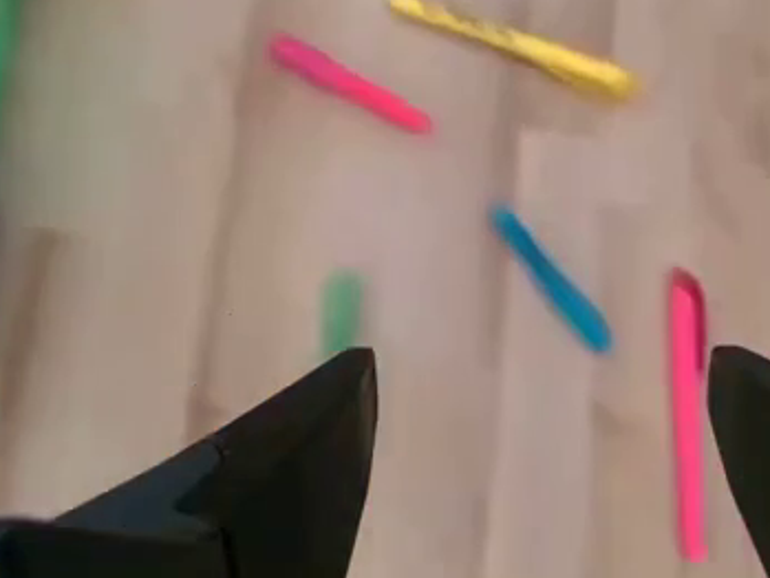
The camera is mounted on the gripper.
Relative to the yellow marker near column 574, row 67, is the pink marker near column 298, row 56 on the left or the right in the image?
Left
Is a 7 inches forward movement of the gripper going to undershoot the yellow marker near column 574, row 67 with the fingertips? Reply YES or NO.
YES
